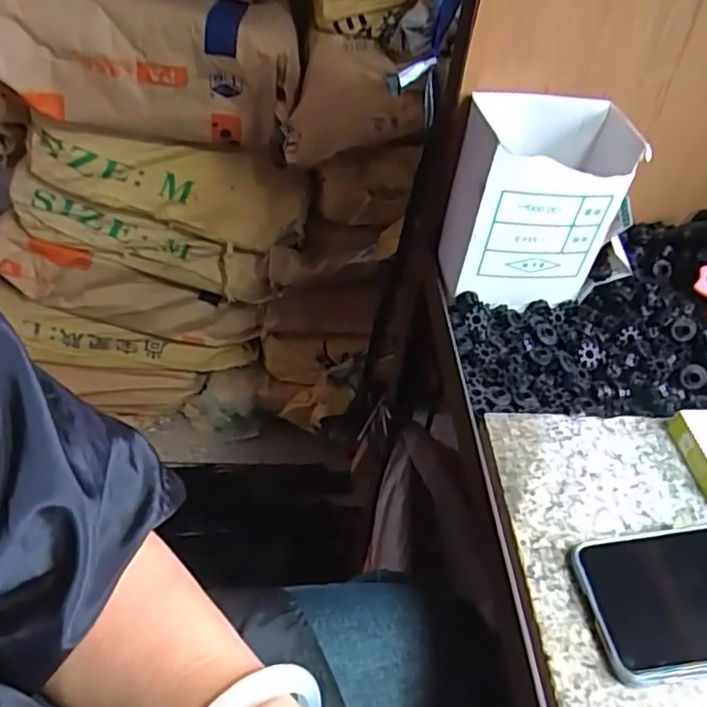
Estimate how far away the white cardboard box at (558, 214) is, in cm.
51.9
